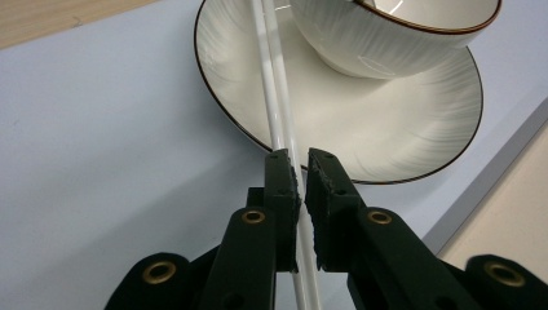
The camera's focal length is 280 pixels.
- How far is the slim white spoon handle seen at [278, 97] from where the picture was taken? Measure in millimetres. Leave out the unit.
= 137
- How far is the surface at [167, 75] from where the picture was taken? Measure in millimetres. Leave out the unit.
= 179
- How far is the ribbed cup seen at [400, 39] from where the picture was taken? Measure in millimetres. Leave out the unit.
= 127
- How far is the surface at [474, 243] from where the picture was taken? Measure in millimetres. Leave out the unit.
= 163
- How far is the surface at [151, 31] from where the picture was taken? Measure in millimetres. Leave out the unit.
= 191
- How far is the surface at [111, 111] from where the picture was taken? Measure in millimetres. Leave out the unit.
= 162
